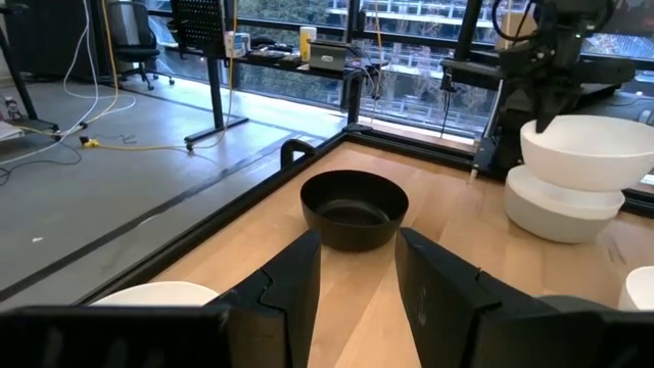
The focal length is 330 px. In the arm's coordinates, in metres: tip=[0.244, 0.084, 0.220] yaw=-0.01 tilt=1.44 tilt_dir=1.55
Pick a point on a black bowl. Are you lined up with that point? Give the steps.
Black bowl: at (355, 203)
Spot straight below the gripper: below the picture
Error right in the picture ≈ 0.049 m
Error up in the picture ≈ 0.394 m
Picture right, in the arm's axes = (cos(yaw), sin(yaw)) = (cos(-0.01), sin(-0.01)) = (1.000, -0.010)
Picture up, in the arm's axes = (-sin(yaw), cos(yaw)) = (0.010, 1.000)
Move = error right × picture right + error up × picture up = 0.049 × (1.000, -0.010) + 0.394 × (0.010, 1.000) = (0.053, 0.394) m
New position = tip + move = (0.244, 0.084) + (0.053, 0.394) = (0.297, 0.478) m
Length of the move = √(0.053² + 0.394²) = 0.398 m
Lined up (within 0.02 m)? 0.398 ≥ 0.02, so no
